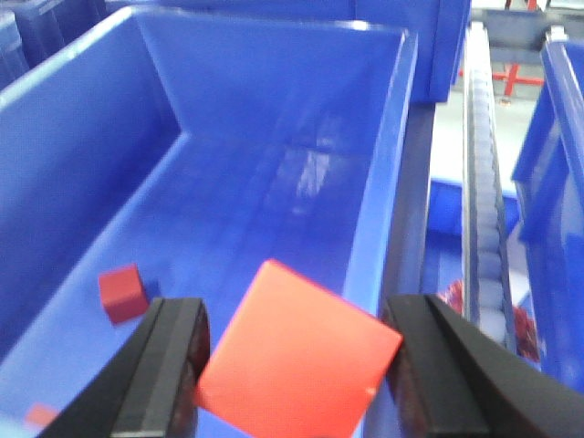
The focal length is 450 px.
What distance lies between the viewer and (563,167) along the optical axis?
38.7 cm

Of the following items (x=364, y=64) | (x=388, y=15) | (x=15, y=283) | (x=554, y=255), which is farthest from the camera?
(x=388, y=15)

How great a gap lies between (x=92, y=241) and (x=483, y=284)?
1.345 feet

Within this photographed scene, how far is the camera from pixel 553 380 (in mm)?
75

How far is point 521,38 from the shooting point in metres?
0.934

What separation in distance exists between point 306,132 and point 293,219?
0.441 feet

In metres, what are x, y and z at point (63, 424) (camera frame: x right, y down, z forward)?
(-0.036, 0.034, 0.071)

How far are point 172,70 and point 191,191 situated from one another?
16.0 cm

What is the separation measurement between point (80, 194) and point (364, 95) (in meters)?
0.338

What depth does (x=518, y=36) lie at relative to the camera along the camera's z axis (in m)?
0.934

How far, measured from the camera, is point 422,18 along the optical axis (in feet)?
1.841

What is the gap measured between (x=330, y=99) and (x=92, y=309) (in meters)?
0.348

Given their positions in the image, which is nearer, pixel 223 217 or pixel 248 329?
pixel 248 329

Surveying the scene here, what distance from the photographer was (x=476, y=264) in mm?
476

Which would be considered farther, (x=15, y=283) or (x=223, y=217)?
(x=223, y=217)

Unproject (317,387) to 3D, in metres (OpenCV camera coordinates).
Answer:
(0.005, 0.040, 0.100)

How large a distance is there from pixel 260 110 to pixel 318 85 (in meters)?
0.089

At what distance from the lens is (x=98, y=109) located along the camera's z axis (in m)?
0.502

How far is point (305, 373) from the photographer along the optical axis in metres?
0.099

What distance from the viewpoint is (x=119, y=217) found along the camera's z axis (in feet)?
1.721

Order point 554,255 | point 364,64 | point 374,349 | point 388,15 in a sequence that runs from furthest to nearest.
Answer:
point 388,15 > point 364,64 > point 554,255 > point 374,349

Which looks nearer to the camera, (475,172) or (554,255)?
(554,255)

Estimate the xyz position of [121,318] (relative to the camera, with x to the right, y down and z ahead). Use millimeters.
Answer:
(-156, 105, 418)
